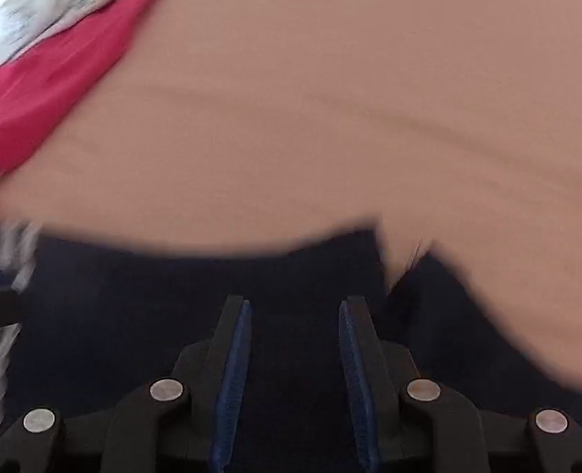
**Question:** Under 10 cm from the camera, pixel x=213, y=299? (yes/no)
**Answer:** no

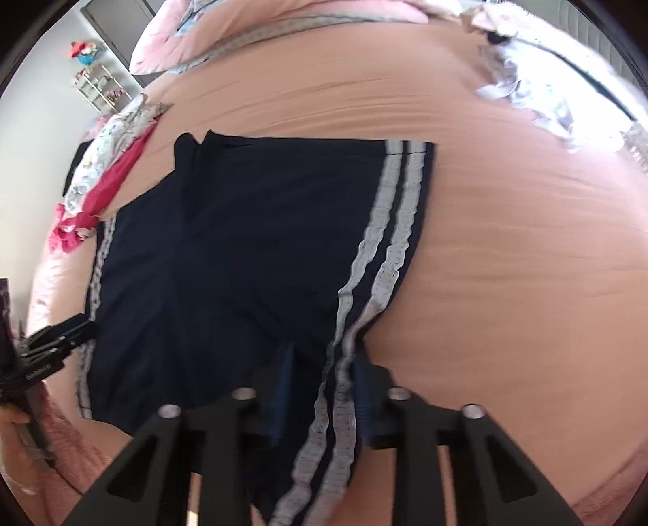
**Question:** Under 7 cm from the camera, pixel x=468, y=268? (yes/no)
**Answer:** no

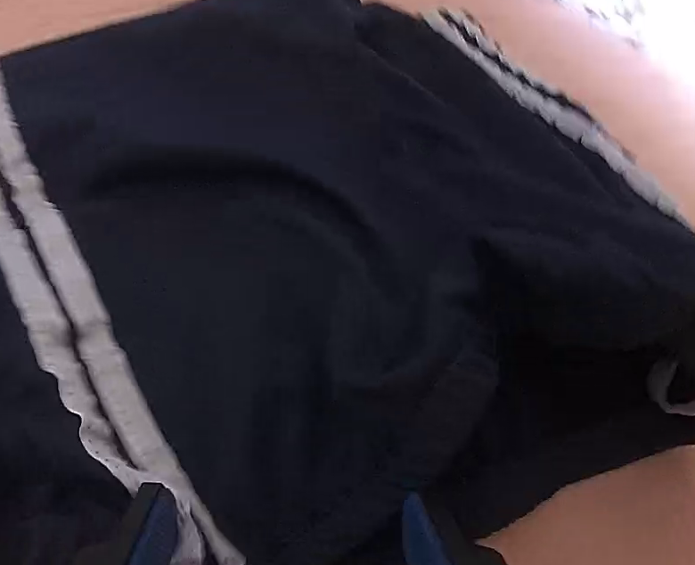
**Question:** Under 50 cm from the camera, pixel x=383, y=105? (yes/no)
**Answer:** yes

